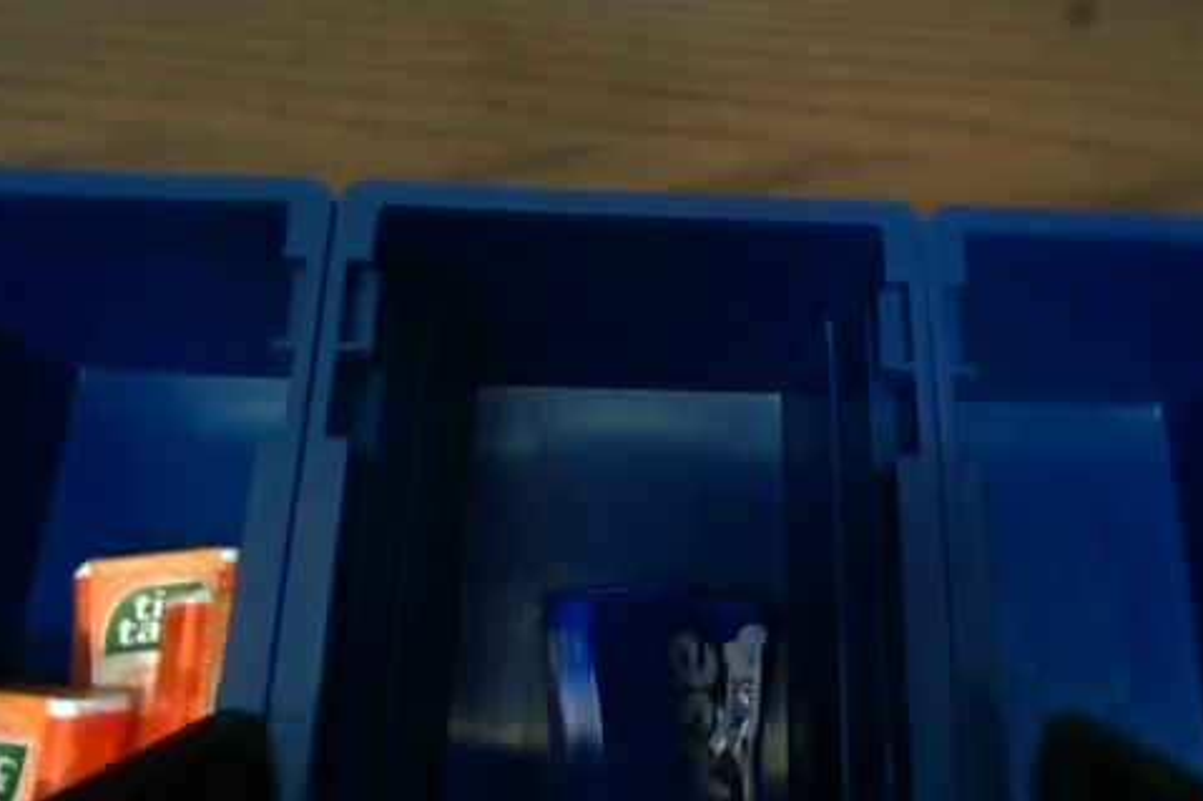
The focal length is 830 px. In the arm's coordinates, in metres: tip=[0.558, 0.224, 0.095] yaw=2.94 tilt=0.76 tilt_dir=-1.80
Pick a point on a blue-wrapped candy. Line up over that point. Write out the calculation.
Blue-wrapped candy: pixel (674, 716)
Spot straight below the gripper: (657, 701)
Offset right in the image ≈ 0.004 m
Offset up in the image ≈ -0.003 m
Image right, in the arm's axes = (cos(yaw), sin(yaw)) = (cos(2.94), sin(2.94)) = (-0.980, 0.200)
Image up, in the arm's axes = (-sin(yaw), cos(yaw)) = (-0.200, -0.980)
Move = offset right × image right + offset up × image up = 0.004 × (-0.980, 0.200) + (-0.003) × (-0.200, -0.980) = (-0.003, 0.004) m
New position = tip + move = (0.558, 0.224) + (-0.003, 0.004) = (0.555, 0.228) m
Distance to move = √((-0.003)² + 0.004²) = 0.005 m
Lined up before moving (within 0.02 m)? 0.005 < 0.02, so yes
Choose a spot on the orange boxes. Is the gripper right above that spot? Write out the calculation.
Orange boxes: pixel (144, 626)
Spot straight below the gripper: (657, 701)
Offset right in the image ≈ -0.111 m
Offset up in the image ≈ 0.012 m
Image right, in the arm's axes = (cos(yaw), sin(yaw)) = (cos(2.94), sin(2.94)) = (-0.980, 0.200)
Image up, in the arm's axes = (-sin(yaw), cos(yaw)) = (-0.200, -0.980)
Move = offset right × image right + offset up × image up = -0.111 × (-0.980, 0.200) + 0.012 × (-0.200, -0.980) = (0.106, -0.034) m
New position = tip + move = (0.558, 0.224) + (0.106, -0.034) = (0.664, 0.190) m
Distance to move = √(0.106² + (-0.034)²) = 0.111 m
Lined up (within 0.02 m)? 0.111 ≥ 0.02, so no
